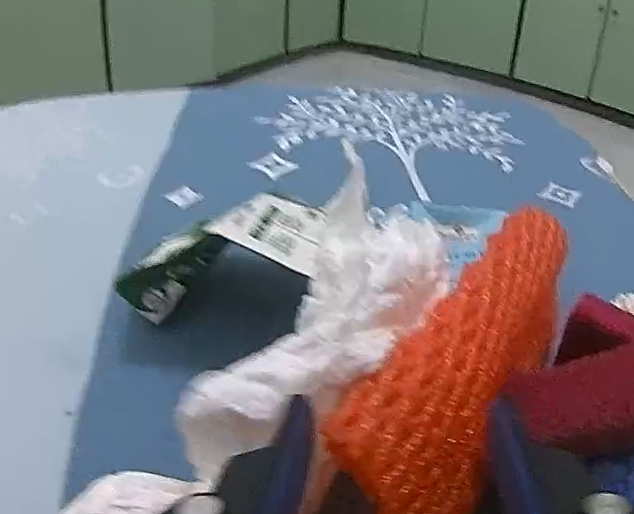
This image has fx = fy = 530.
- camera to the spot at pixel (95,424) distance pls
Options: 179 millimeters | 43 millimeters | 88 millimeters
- 179 millimeters
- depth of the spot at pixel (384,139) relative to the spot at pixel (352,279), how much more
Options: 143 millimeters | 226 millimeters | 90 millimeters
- 226 millimeters
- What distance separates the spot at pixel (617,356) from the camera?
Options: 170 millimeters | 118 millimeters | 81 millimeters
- 118 millimeters
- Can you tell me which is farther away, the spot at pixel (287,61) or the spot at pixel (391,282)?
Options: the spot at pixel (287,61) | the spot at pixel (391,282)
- the spot at pixel (287,61)
